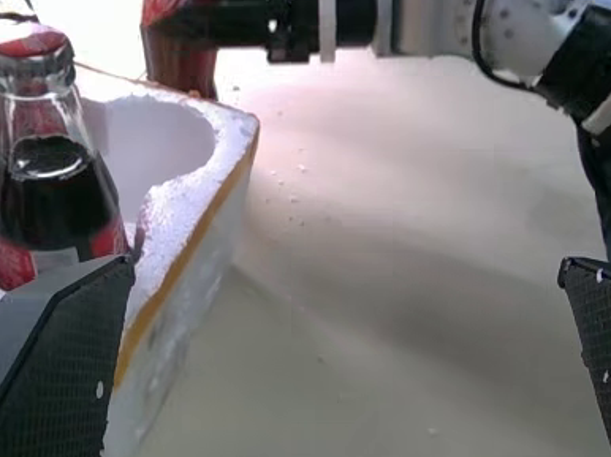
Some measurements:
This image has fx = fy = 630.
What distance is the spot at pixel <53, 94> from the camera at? About 7.7 inches
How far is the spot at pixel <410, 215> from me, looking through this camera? About 17.1 inches
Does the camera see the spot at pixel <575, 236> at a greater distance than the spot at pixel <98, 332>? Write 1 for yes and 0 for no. 1
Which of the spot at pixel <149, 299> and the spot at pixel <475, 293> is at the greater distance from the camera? The spot at pixel <475, 293>
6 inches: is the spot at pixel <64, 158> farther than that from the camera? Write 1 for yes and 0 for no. 1
